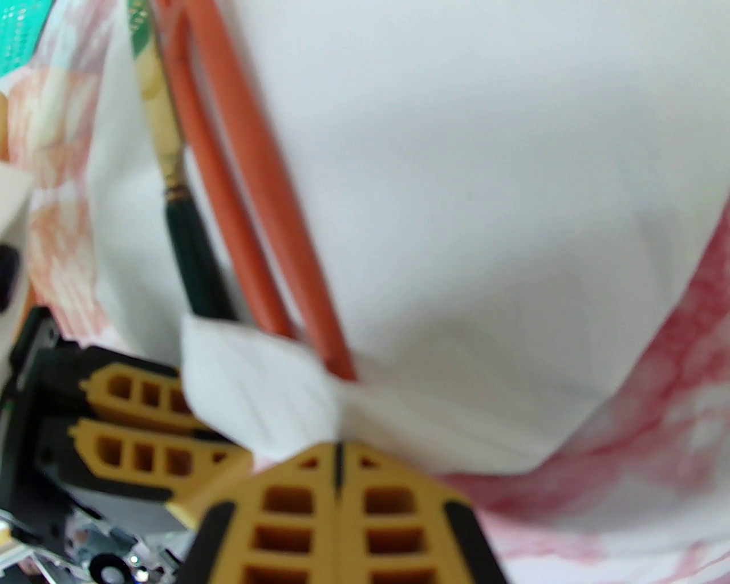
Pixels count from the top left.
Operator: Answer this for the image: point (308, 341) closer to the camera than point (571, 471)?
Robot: No.
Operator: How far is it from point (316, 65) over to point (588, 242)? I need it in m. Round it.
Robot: Approximately 0.06 m.
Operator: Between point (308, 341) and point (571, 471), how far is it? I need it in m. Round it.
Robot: Approximately 0.07 m.
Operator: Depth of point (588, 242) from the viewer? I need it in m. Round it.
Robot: Approximately 0.05 m.
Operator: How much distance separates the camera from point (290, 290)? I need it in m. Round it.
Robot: Approximately 0.08 m.
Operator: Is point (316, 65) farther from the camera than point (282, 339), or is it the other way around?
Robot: Point (282, 339).
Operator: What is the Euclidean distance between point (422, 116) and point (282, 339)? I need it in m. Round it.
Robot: Approximately 0.06 m.
